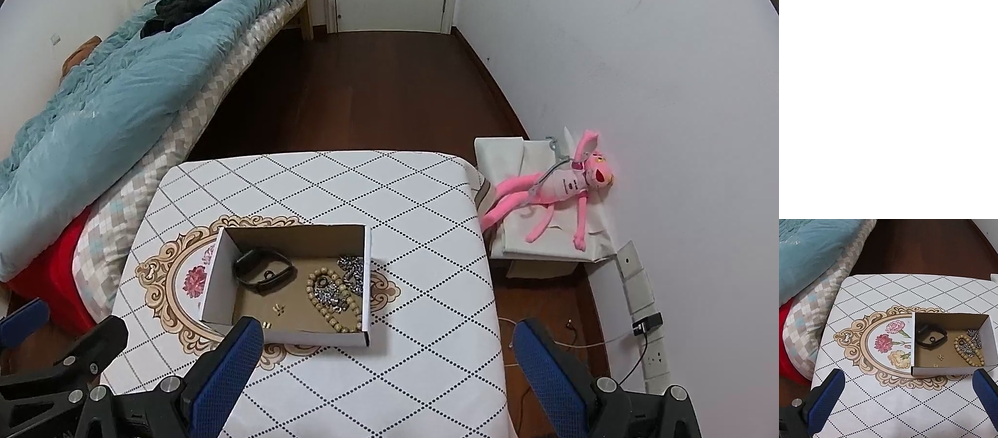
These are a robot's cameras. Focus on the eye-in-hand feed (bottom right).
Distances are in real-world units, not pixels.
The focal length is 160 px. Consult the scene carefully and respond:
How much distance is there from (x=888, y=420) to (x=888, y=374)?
10.2cm

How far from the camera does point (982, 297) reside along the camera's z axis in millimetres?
404

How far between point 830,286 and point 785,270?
6.97 inches

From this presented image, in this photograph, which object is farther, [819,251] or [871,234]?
[871,234]

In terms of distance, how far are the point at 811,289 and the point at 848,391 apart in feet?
1.127

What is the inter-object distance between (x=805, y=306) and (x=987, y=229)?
177.8cm

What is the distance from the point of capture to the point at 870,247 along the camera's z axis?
1.367 m

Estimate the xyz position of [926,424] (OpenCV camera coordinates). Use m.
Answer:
(0.073, 0.198, 0.268)

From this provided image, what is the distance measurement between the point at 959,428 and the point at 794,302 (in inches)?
22.03

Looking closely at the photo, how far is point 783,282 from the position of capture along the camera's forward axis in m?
0.365

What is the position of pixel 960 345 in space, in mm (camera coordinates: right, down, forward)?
(168, 42, 337)

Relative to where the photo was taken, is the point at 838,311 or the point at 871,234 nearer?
the point at 838,311

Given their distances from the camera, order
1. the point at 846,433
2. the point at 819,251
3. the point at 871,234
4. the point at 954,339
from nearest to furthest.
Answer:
1. the point at 846,433
2. the point at 954,339
3. the point at 819,251
4. the point at 871,234

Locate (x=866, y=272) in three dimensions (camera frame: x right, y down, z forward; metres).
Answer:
(-0.179, -0.441, 1.175)

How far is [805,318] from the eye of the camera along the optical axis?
16.48 inches

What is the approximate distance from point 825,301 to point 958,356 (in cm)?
42.8

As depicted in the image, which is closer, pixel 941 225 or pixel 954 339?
pixel 954 339

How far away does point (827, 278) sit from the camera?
0.503m

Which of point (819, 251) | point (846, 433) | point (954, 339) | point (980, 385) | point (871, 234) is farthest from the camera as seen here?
point (871, 234)

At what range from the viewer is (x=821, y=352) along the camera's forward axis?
0.376 meters

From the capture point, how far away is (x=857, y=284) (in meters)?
0.481

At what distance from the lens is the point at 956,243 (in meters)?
1.303

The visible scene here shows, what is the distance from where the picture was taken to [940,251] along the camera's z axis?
1242 millimetres
